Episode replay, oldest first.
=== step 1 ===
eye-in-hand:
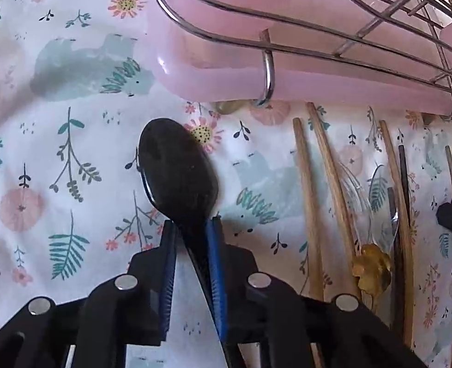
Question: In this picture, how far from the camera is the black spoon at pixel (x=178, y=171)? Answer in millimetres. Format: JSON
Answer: {"answer_mm": 126}

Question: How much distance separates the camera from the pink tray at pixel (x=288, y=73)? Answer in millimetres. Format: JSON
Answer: {"answer_mm": 121}

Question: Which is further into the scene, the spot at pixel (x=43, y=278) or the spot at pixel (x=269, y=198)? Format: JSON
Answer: {"answer": "spot at pixel (x=269, y=198)"}

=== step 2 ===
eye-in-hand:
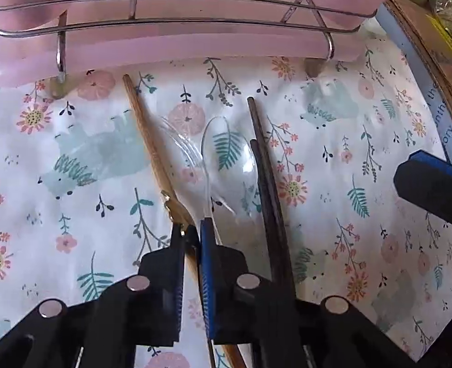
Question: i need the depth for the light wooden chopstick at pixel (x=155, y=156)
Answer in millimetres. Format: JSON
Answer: {"answer_mm": 145}

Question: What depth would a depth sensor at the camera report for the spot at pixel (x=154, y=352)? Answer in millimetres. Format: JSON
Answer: {"answer_mm": 123}

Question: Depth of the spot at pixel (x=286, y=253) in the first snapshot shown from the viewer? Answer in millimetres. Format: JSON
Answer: {"answer_mm": 145}

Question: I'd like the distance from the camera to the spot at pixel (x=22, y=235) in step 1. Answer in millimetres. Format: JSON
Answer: {"answer_mm": 103}

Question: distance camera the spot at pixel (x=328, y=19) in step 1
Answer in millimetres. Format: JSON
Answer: {"answer_mm": 133}

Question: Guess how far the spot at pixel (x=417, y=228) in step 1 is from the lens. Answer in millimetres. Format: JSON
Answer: {"answer_mm": 177}

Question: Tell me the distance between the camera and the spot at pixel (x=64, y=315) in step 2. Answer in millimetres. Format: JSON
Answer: {"answer_mm": 63}

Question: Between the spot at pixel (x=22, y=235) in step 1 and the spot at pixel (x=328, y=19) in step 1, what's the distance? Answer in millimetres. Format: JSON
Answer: {"answer_mm": 193}

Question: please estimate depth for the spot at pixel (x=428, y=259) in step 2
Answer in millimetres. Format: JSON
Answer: {"answer_mm": 204}

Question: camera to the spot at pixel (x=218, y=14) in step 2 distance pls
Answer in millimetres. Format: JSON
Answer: {"answer_mm": 147}

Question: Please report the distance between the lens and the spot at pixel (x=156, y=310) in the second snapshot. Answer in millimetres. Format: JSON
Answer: {"answer_mm": 75}

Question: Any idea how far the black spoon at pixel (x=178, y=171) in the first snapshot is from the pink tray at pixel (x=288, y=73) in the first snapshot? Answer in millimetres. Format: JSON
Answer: {"answer_mm": 67}

